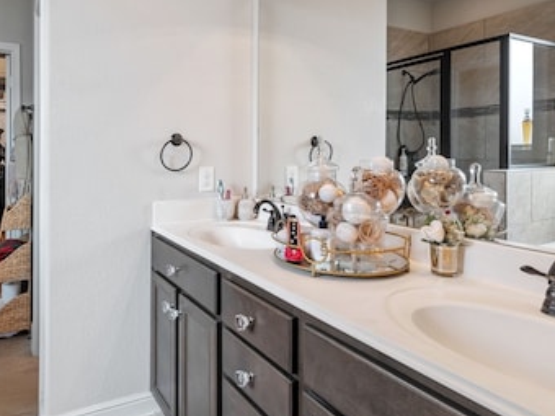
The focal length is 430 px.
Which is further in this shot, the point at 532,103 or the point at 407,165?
the point at 407,165

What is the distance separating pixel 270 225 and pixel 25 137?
2.04 meters

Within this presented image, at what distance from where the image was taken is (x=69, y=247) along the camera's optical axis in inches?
68.6

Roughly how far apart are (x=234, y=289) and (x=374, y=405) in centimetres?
55

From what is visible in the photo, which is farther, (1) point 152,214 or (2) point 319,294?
(1) point 152,214

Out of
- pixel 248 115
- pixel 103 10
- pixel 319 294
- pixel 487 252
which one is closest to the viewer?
pixel 319 294

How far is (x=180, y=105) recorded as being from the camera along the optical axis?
6.42ft

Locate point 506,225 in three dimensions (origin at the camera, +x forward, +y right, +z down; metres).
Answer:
(1.28, 0.60, 0.04)

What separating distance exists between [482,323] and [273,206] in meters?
0.94

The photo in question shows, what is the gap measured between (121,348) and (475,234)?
4.93 ft

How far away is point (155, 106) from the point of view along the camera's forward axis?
1.89 meters

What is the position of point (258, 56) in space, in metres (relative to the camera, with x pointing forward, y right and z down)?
(2.11, -0.10, -0.77)

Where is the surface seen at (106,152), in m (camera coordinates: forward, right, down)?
(1.79, -0.75, -0.25)

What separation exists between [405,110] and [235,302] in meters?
0.83

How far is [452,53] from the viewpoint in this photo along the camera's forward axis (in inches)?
52.3

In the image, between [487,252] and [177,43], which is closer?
[487,252]

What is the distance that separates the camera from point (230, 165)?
2.14m

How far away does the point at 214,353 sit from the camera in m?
1.42

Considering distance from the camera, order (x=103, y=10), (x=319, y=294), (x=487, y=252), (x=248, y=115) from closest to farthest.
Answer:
(x=319, y=294)
(x=487, y=252)
(x=103, y=10)
(x=248, y=115)

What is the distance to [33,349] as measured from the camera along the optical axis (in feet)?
8.33

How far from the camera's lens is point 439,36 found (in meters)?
1.36

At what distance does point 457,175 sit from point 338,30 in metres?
0.81

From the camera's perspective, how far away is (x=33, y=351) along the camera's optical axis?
8.31 ft
